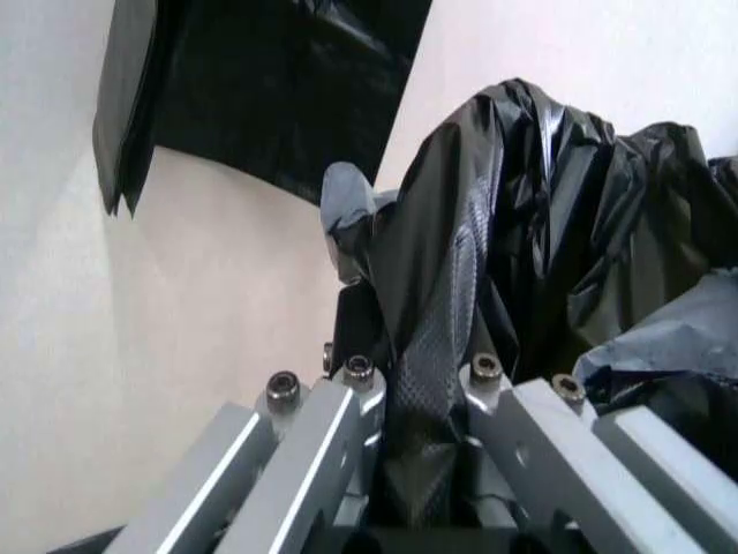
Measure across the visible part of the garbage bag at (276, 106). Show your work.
True size ≈ 22.2 cm
Edges: (97, 106), (397, 106)
Size in pixels = 397 − 97 = 300 px
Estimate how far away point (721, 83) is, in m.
0.753
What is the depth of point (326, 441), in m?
0.071
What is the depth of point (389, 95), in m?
0.320
